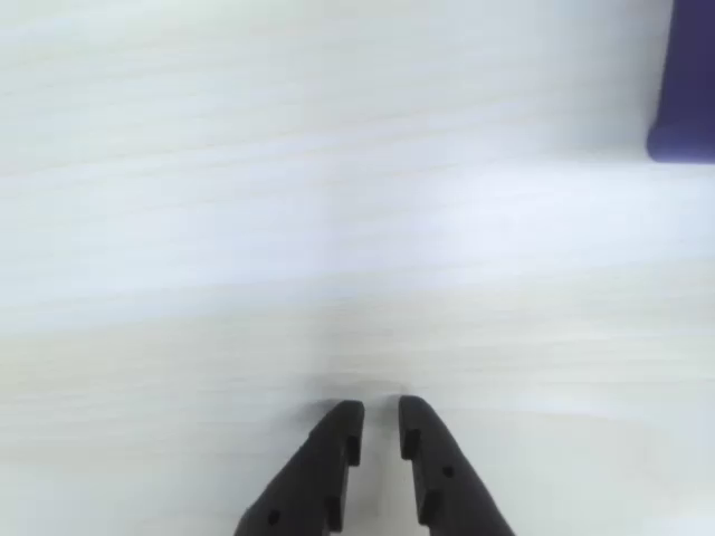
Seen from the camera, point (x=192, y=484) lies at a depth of 130 mm.
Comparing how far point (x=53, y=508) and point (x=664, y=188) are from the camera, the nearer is point (x=664, y=188).
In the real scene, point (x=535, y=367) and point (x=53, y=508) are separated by 170 mm, point to point.
